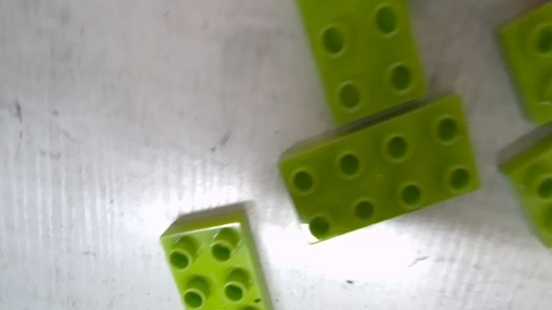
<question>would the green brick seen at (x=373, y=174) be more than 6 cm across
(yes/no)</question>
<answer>no</answer>
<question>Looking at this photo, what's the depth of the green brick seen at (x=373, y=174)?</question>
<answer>about 121 mm</answer>
